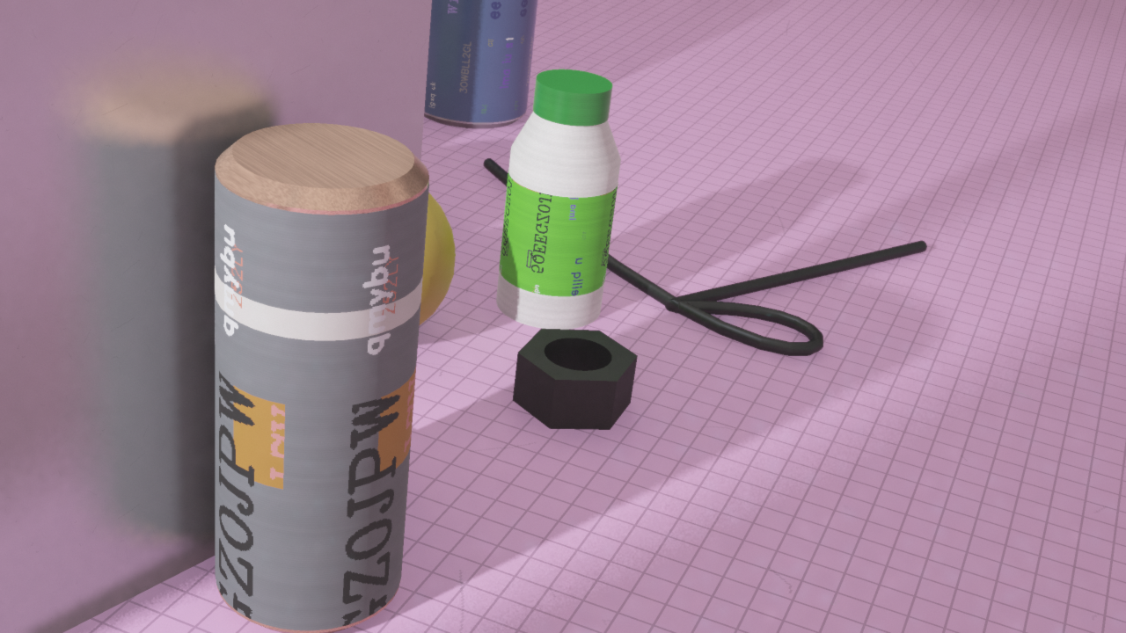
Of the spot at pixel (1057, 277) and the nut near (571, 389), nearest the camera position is the nut near (571, 389).
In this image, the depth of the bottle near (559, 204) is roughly 21.8 inches.
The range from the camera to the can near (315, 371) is 13.9 inches.
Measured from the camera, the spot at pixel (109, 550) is 15.3 inches away.
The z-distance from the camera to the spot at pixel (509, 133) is 30.8 inches.
